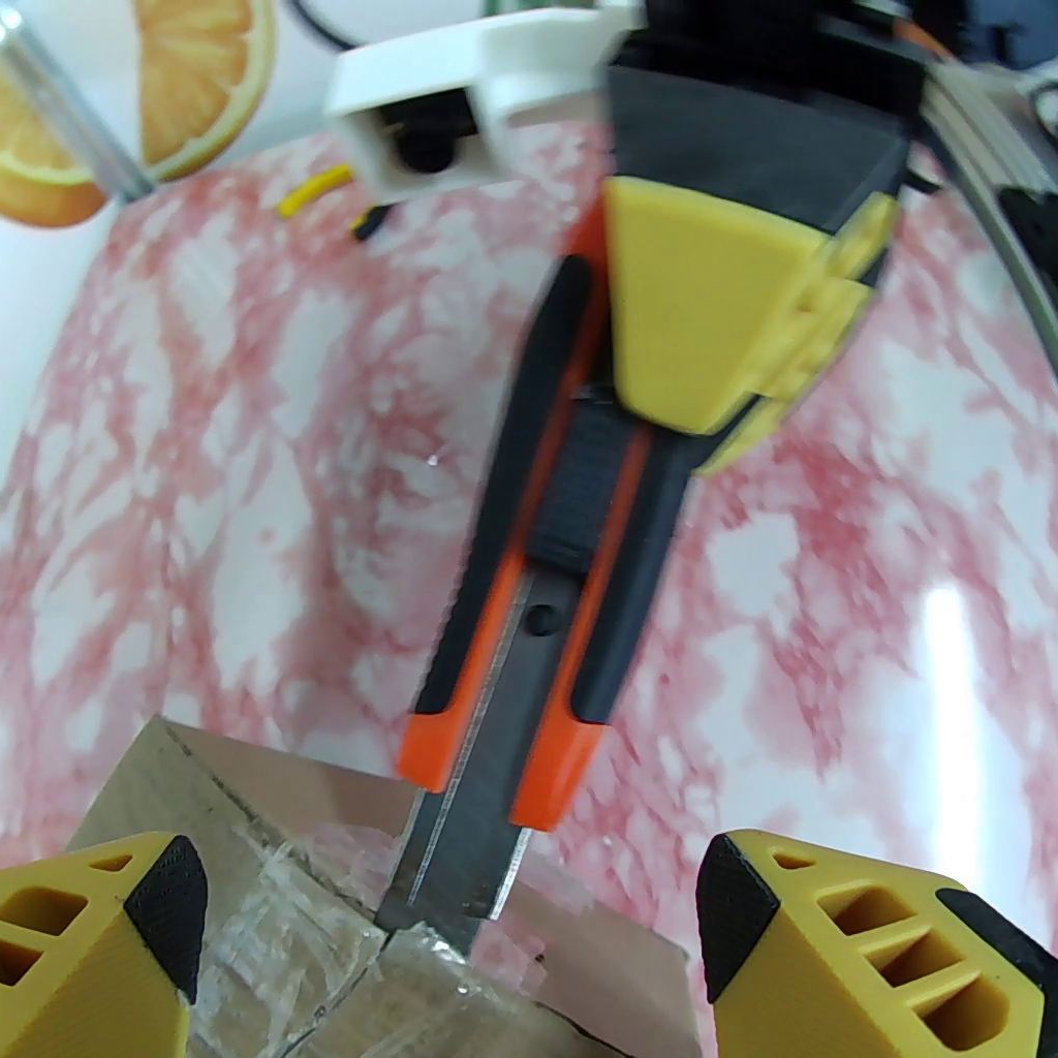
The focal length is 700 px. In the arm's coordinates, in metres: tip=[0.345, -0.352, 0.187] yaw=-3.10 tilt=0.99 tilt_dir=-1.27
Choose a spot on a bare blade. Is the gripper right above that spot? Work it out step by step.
Bare blade: at (470, 835)
Where the gripper would land: (469, 855)
Offset right in the picture ~ 0.000 m
Offset up in the picture ~ 0.004 m
Picture right, in the arm's axes = (cos(yaw), sin(yaw)) = (cos(-3.10), sin(-3.10)) = (-0.999, -0.042)
Picture up, in the arm's axes = (-sin(yaw), cos(yaw)) = (0.042, -0.999)
Move = offset right * picture right + offset up * picture up = 0.000 * (-0.999, -0.042) + 0.004 * (0.042, -0.999) = (0.000, -0.004) m
Goal = tip + move = (0.345, -0.352) + (0.000, -0.004) = (0.345, -0.356) m
Distance to move = sqrt(0.000**2 + (-0.004)**2) = 0.004 m
Lined up (within 0.02 m)? 0.004 < 0.02, so yes
